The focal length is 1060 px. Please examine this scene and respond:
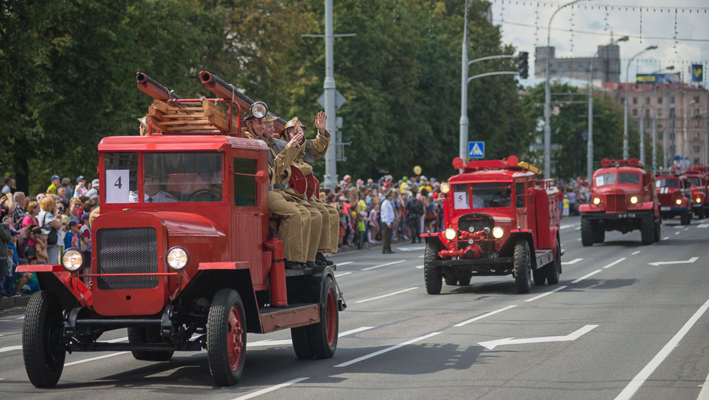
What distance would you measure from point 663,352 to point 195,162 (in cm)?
598

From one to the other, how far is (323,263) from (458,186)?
32.2ft

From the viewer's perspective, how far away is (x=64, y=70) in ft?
106

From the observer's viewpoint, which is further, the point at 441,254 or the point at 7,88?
the point at 7,88

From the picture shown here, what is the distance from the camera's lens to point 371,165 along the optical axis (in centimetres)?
5853

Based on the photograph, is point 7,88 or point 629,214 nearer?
point 7,88

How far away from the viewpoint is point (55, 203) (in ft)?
67.6

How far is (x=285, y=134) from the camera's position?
12.9 meters

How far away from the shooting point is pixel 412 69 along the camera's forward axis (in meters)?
61.4

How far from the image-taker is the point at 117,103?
34406 mm

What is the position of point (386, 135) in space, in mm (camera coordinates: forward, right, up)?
(58125, 1758, 3525)

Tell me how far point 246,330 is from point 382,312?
7452 millimetres

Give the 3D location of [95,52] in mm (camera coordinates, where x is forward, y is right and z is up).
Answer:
(32969, -8078, 4601)

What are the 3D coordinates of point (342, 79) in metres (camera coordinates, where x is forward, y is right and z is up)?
(54.75, -0.63, 6.26)

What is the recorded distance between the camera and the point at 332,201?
104ft

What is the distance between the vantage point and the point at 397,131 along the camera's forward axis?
200 ft

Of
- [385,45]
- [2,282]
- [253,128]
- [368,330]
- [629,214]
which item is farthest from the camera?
[385,45]

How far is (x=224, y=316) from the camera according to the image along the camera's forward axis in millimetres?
9875

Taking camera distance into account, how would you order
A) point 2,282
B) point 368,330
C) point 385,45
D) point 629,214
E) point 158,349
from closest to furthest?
point 158,349
point 368,330
point 2,282
point 629,214
point 385,45

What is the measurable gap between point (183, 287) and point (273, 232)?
204 cm

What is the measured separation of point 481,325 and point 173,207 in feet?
21.3

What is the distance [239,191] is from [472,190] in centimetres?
1186

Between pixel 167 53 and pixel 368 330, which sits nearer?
pixel 368 330
